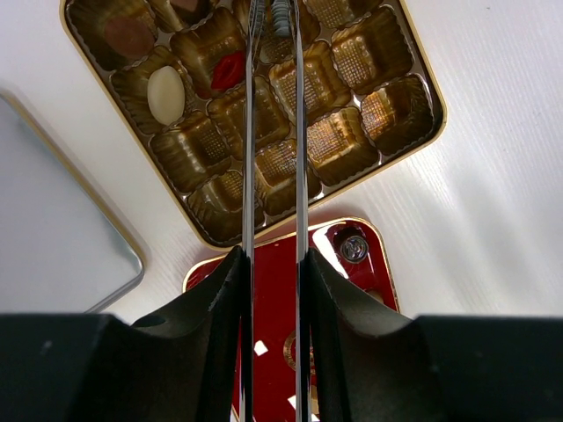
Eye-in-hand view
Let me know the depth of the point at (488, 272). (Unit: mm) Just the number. 306
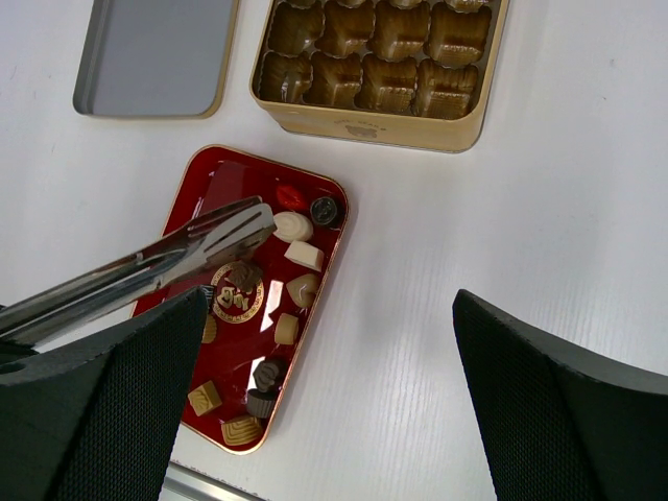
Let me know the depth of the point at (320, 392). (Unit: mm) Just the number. 335
